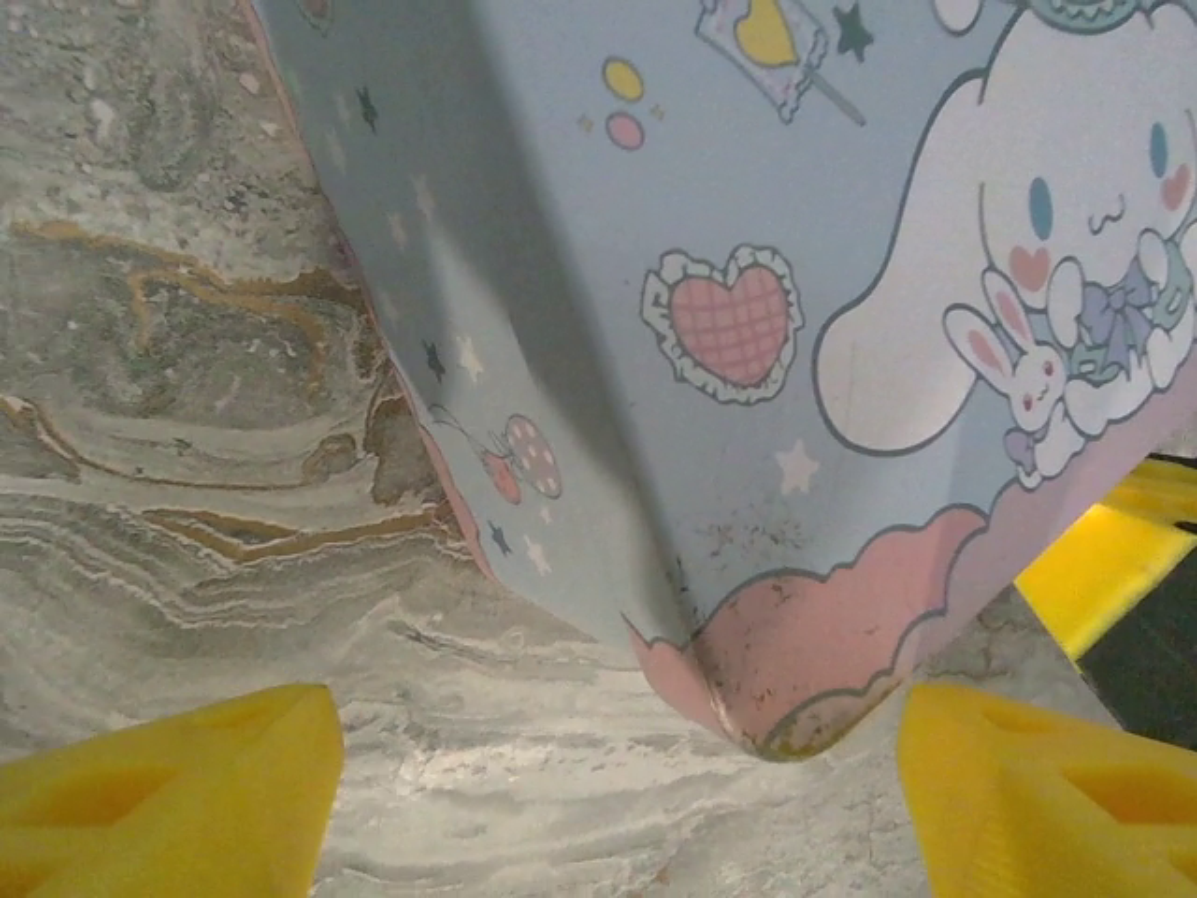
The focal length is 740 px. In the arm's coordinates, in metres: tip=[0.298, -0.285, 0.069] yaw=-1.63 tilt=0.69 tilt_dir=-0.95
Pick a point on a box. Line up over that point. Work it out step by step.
Box: at (749, 281)
Going straight down, the gripper lands at: (463, 628)
Gap right in the picture: about 0.000 m
Gap up in the picture: about 0.052 m
Picture right, in the arm's axes = (cos(yaw), sin(yaw)) = (cos(-1.63), sin(-1.63)) = (-0.059, -0.998)
Picture up, in the arm's axes = (-sin(yaw), cos(yaw)) = (0.998, -0.059)
Move = gap right * picture right + gap up * picture up = 0.000 * (-0.059, -0.998) + 0.052 * (0.998, -0.059) = (0.052, -0.003) m
Target = tip + move = (0.298, -0.285) + (0.052, -0.003) = (0.350, -0.288) m
Length of the move = sqrt(0.052^2 + (-0.003)^2) = 0.052 m
Lined up to begin with (within 0.02 m)? 0.052 >= 0.02, so no
